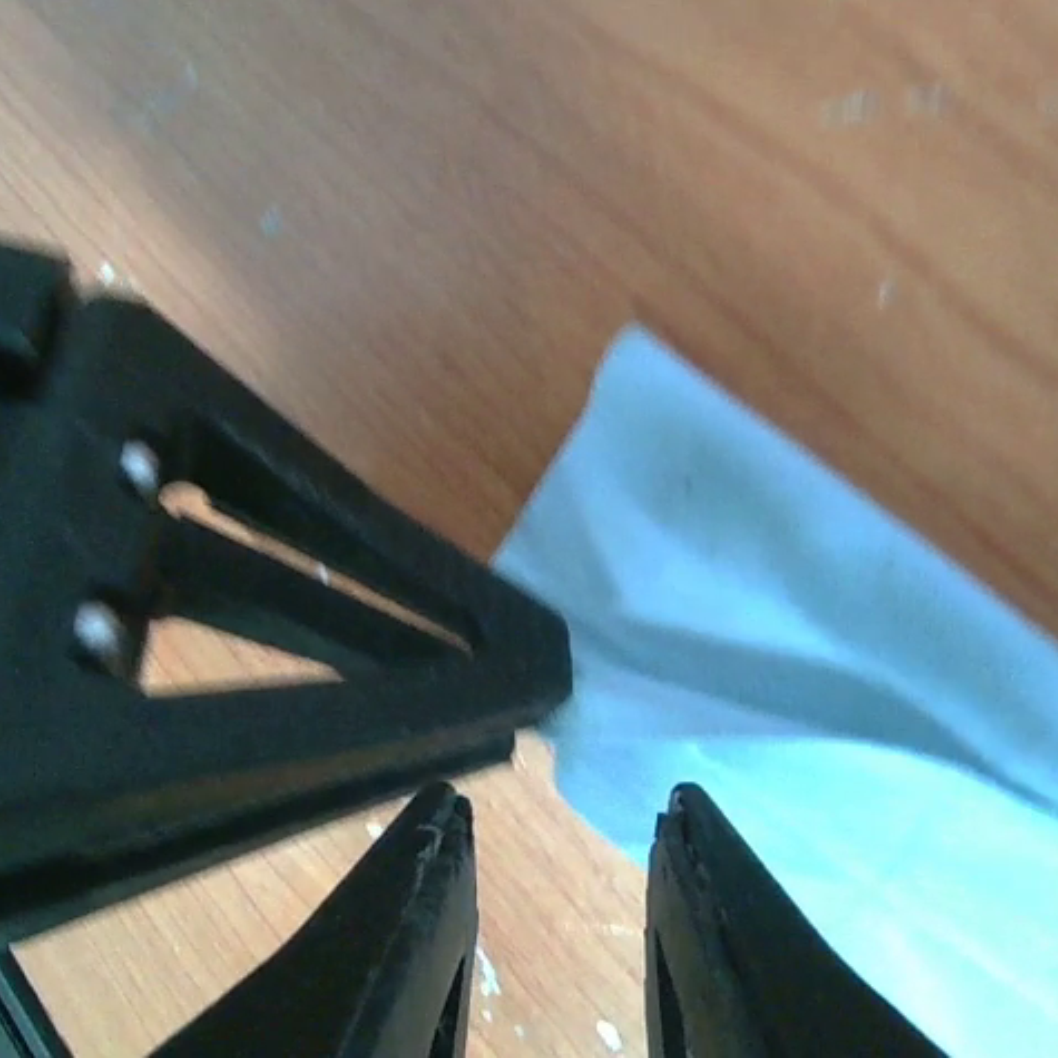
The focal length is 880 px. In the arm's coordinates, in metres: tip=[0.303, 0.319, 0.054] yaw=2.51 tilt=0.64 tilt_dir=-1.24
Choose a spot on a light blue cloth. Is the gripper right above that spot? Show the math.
Light blue cloth: pixel (1019, 856)
Going straight down, the gripper lands at: (702, 710)
Offset right in the image ~ 0.042 m
Offset up in the image ~ -0.013 m
Image right, in the arm's axes = (cos(yaw), sin(yaw)) = (cos(2.51), sin(2.51)) = (-0.807, 0.590)
Image up, in the arm's axes = (-sin(yaw), cos(yaw)) = (-0.590, -0.807)
Move = offset right * image right + offset up * image up = 0.042 * (-0.807, 0.590) + (-0.013) * (-0.590, -0.807) = (-0.026, 0.035) m
New position = tip + move = (0.303, 0.319) + (-0.026, 0.035) = (0.277, 0.354) m
Distance to move = sqrt((-0.026)**2 + 0.035**2) = 0.044 m
Lined up (within 0.02 m)? 0.044 >= 0.02, so no
